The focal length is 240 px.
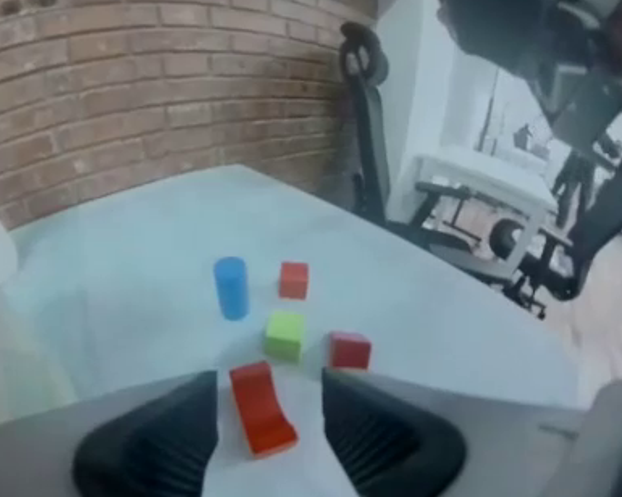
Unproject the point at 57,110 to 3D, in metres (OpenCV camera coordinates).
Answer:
(-0.473, -0.282, 0.277)

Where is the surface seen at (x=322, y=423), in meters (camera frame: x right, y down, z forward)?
(0.014, 0.133, 0.165)

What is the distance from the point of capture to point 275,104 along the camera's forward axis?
66.7 centimetres

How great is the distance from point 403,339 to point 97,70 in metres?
0.678

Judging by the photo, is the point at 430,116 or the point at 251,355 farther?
the point at 430,116

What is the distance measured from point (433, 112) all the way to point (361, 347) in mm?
1212

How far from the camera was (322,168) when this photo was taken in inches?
37.78

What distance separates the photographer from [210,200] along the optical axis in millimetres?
448

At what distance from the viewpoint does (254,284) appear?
278 mm

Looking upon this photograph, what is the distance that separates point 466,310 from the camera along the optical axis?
0.285 metres

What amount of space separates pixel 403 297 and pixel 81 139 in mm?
642

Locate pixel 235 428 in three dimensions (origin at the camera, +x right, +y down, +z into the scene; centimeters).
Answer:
(-5.1, 13.6, 15.1)

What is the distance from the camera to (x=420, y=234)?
1082 mm

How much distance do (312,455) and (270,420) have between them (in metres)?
0.043

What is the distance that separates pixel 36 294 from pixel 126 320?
0.164 metres

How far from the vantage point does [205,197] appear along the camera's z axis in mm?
457

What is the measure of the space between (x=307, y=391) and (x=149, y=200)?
0.464m

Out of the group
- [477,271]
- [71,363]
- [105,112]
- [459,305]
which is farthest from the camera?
[477,271]

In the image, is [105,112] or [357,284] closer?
[357,284]

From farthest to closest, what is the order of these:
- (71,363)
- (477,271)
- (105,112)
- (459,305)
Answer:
(477,271) → (105,112) → (459,305) → (71,363)

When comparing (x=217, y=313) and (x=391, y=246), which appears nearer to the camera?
(x=217, y=313)

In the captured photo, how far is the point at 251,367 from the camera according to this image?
0.169 metres

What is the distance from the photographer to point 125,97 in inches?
14.59
